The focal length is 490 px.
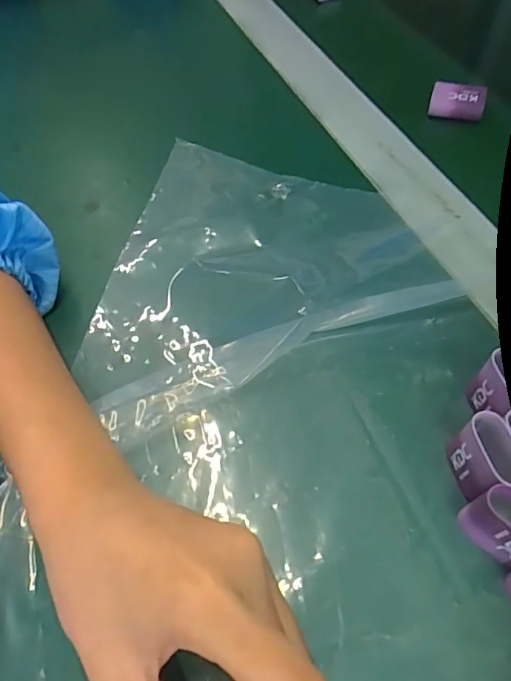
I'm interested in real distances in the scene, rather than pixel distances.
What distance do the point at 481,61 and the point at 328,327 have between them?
84.2 cm

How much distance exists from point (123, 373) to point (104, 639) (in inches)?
5.64

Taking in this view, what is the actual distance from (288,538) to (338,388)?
8.6 cm

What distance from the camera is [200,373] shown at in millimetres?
276

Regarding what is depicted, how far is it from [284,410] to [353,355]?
0.172ft

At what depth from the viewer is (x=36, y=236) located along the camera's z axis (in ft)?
0.958

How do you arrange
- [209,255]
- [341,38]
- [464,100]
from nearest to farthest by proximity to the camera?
[209,255] → [464,100] → [341,38]

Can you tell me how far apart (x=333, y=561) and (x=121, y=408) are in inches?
5.37

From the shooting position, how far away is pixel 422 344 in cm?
29.0

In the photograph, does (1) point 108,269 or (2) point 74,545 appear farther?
(1) point 108,269

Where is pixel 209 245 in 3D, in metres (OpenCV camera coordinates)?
(-0.031, -0.066, 0.334)

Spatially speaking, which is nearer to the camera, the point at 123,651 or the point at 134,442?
the point at 123,651

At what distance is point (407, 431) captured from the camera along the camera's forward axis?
0.874 ft

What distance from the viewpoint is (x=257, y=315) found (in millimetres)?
288

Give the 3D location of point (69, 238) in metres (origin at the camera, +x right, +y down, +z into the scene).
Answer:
(-0.135, -0.074, 0.351)

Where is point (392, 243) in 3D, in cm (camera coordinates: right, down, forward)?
(8.5, -6.0, 30.2)

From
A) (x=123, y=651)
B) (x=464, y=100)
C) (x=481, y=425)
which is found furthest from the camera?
(x=464, y=100)

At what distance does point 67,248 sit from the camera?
1.129 feet

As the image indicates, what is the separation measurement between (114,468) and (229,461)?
0.064 m

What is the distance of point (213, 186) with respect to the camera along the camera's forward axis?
0.366 metres

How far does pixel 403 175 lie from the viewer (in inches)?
14.15

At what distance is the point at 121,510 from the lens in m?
0.195
